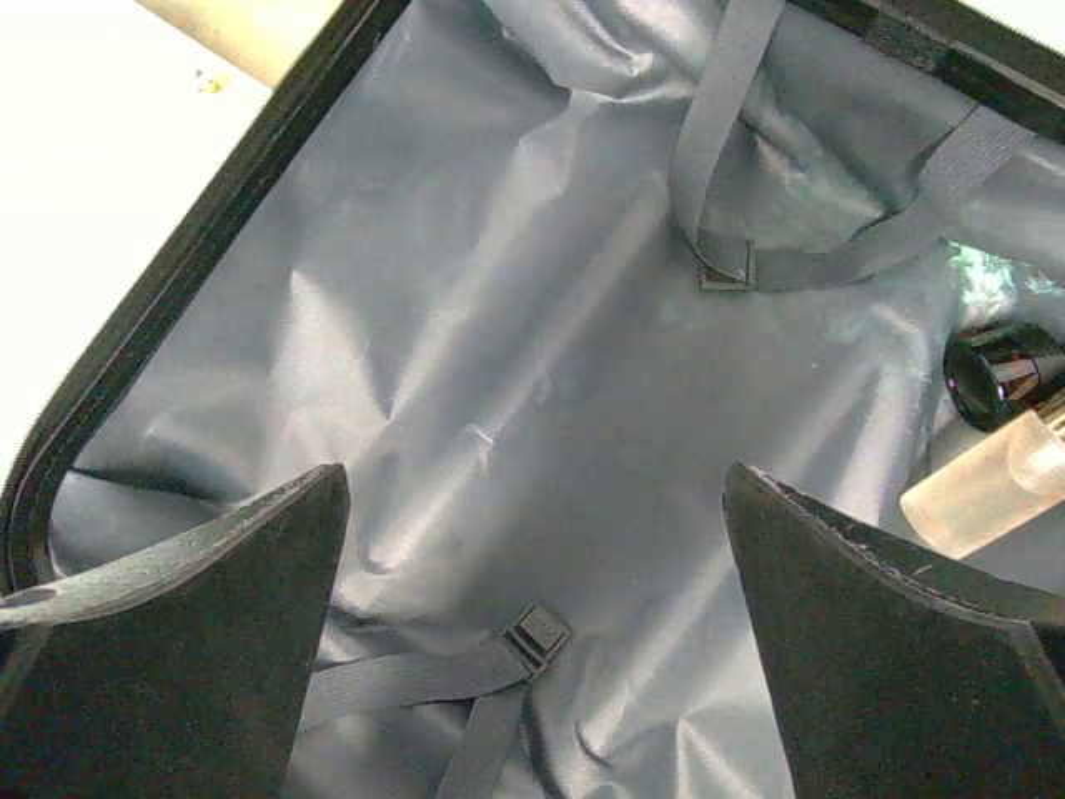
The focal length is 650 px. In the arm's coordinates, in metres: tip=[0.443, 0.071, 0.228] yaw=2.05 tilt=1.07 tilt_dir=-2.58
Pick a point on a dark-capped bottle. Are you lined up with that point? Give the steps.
Dark-capped bottle: pixel (999, 370)
Where the gripper would land if lowered vertically: (599, 499)
Error right in the image ≈ 0.181 m
Error up in the image ≈ 0.054 m
Image right, in the arm's axes = (cos(yaw), sin(yaw)) = (cos(2.05), sin(2.05)) = (-0.461, 0.887)
Image up, in the arm's axes = (-sin(yaw), cos(yaw)) = (-0.887, -0.461)
Move = error right * image right + error up * image up = 0.181 * (-0.461, 0.887) + 0.054 * (-0.887, -0.461) = (-0.131, 0.136) m
Target = tip + move = (0.443, 0.071) + (-0.131, 0.136) = (0.312, 0.207) m
Distance to move = sqrt((-0.131)^2 + 0.136^2) = 0.189 m
Lined up (within 0.02 m)? 0.189 >= 0.02, so no
